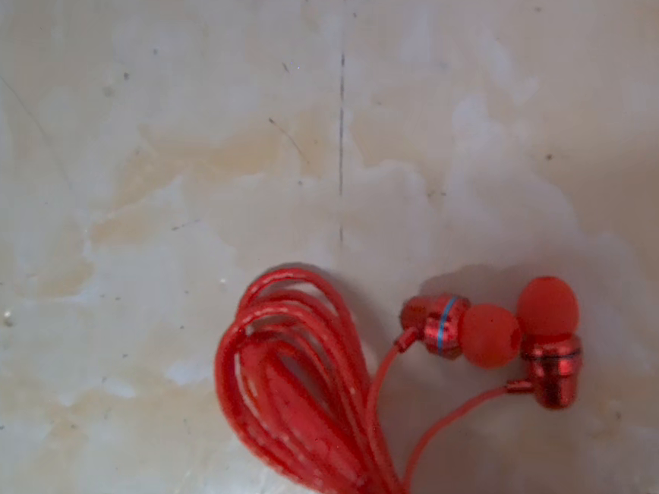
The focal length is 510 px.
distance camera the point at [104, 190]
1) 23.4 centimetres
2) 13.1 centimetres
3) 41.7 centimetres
2
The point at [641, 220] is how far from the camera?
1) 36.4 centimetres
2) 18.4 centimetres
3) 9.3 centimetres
3
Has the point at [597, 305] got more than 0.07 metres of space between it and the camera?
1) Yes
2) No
1
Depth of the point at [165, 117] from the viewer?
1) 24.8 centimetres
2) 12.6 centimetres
2
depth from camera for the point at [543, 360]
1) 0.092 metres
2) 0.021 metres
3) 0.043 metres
1
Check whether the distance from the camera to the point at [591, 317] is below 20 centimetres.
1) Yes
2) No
1
